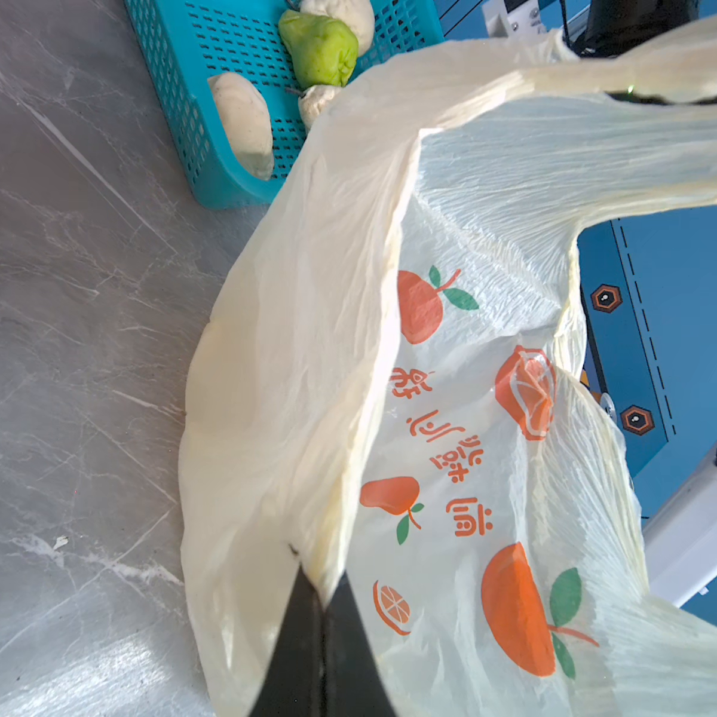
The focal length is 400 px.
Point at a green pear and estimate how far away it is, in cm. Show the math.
Location: (318, 38)
Opposite edges: (288, 50), (358, 45)
Apparent size = √((358 − 288)² + (50 − 45)²) = 70 px
Real size ≈ 7.4 cm
Depth = focal length × real size / apparent size = 400 × 7.4 / 70 = 42.3 cm
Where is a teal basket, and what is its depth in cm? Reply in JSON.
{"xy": [214, 36], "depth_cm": 39.4}
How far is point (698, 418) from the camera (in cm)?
62.1
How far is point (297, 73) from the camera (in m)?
0.44
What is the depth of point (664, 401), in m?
0.65
